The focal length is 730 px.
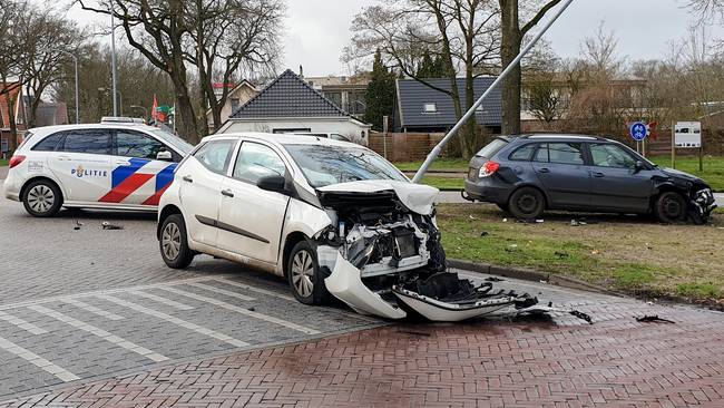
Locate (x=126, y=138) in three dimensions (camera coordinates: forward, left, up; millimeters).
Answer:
(14023, 4522, 1251)

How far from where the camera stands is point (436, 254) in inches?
295

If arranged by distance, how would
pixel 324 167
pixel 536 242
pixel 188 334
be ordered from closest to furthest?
1. pixel 188 334
2. pixel 324 167
3. pixel 536 242

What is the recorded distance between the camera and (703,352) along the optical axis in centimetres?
600

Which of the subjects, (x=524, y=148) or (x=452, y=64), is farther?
(x=452, y=64)

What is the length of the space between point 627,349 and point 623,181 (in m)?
8.76

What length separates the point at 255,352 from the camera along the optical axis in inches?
230

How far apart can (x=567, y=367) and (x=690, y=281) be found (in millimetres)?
3917

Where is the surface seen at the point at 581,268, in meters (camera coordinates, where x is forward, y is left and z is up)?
(9.38, -2.82, -0.82)

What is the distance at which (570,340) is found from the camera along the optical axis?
6.34 m

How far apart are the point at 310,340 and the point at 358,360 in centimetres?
67

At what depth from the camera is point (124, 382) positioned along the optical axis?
200 inches

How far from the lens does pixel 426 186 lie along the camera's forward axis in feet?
25.1

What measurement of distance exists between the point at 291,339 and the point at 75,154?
9.51m

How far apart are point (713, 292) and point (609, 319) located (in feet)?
5.79

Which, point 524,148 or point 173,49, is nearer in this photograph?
point 524,148

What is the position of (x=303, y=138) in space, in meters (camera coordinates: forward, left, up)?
(8.60, 0.69, 0.77)

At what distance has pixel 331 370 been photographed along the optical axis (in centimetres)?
541

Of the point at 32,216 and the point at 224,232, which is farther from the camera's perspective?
the point at 32,216

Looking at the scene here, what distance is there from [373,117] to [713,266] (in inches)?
2422

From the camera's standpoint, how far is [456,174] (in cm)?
2898

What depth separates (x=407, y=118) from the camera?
56.2 m

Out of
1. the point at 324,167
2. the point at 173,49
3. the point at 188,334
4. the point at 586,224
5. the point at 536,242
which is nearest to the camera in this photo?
the point at 188,334
